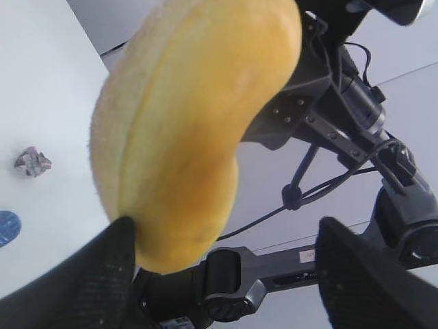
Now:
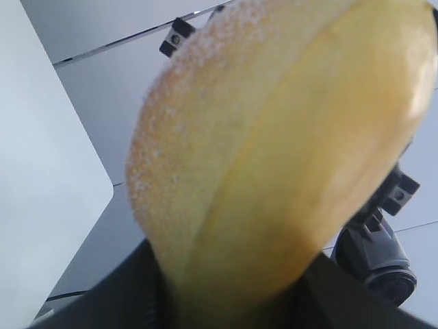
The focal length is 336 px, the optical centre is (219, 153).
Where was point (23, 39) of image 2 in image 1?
[71, 33]
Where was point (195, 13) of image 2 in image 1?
out of view
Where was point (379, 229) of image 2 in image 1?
[414, 185]
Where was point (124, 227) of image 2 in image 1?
hidden
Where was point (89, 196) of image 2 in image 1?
hidden
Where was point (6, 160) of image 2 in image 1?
[65, 141]
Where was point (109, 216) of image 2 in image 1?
hidden
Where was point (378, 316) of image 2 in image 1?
on the gripper
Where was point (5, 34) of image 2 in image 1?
[54, 30]
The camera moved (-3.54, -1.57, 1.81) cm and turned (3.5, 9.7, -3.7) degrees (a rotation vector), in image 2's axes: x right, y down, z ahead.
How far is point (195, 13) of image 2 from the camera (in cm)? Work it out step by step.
Match in image 1: out of view, so can't triangulate
Depth by eye: about 80.2 cm
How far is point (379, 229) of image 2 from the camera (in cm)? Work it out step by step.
Match in image 1: (414, 185)
Lens distortion: small
Corrected for the turn = (414, 185) rotated by (-3.5, -9.7, 3.7) degrees = (343, 213)
Parallax in x = 343 - 379 = -36 px
Pixels from centre = 343 - 219 = 124 px
Depth = (focal length * move right - pixels from centre * move ahead) / parallax = (336 * (-3.54) - 124 * 1.81) / (-36) = (-1189.44 - 224.44) / (-36) = -1413.88 / (-36) = 39.3 cm
